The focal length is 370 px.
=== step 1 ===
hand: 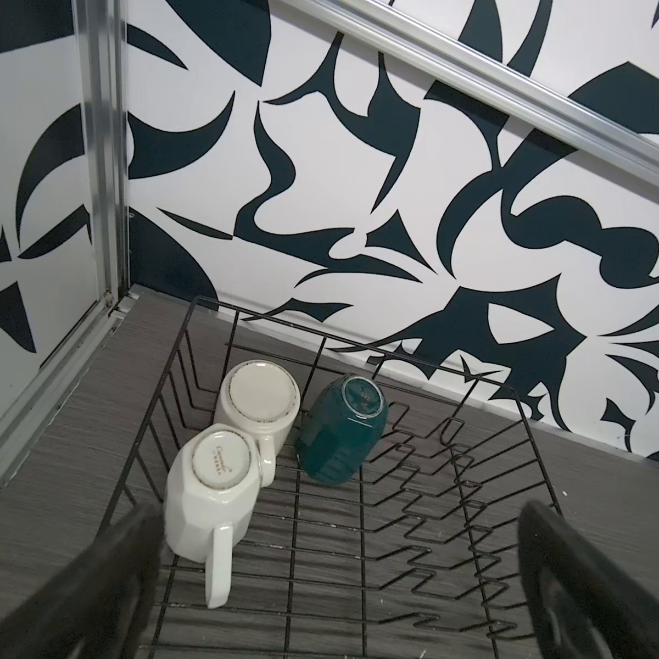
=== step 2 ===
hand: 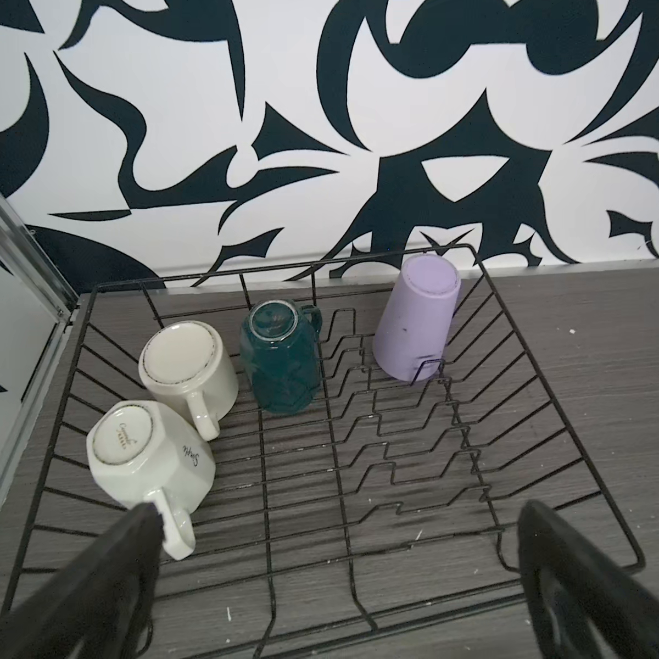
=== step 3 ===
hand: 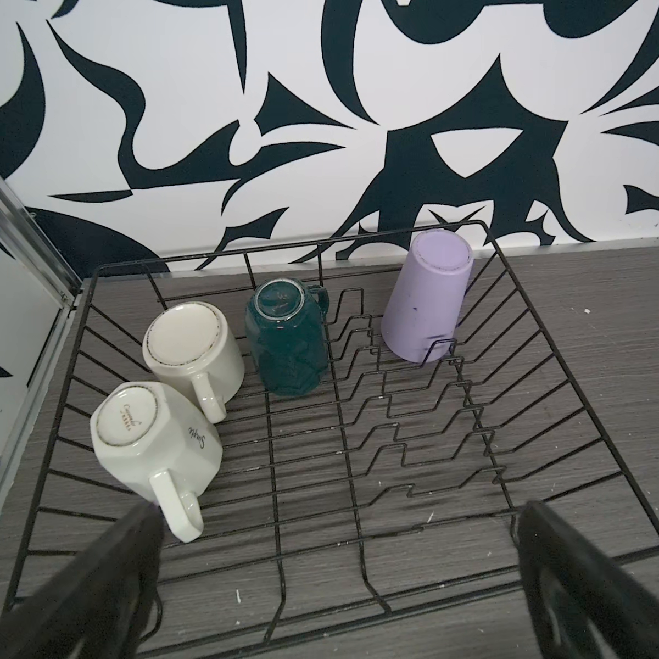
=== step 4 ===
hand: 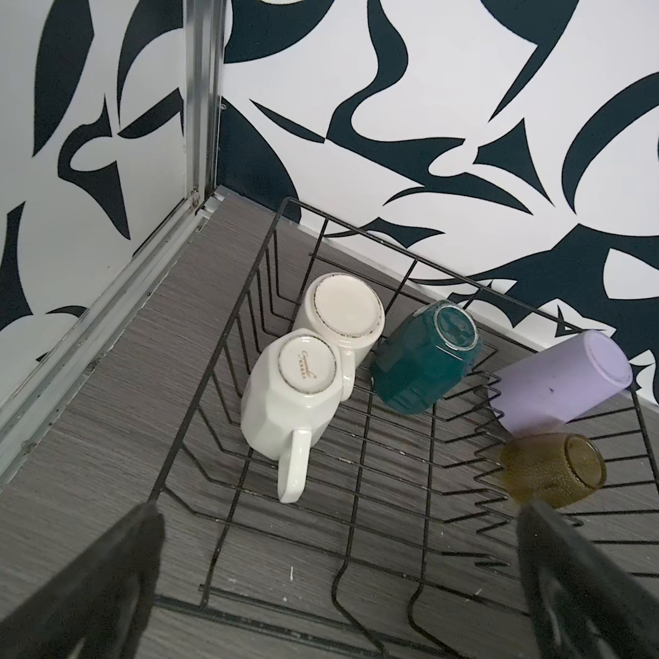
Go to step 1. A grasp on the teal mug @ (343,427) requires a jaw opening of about 7.5 centimetres.
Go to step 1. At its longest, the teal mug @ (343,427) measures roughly 13.0 centimetres.
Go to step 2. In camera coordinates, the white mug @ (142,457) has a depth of 27.2 centimetres.
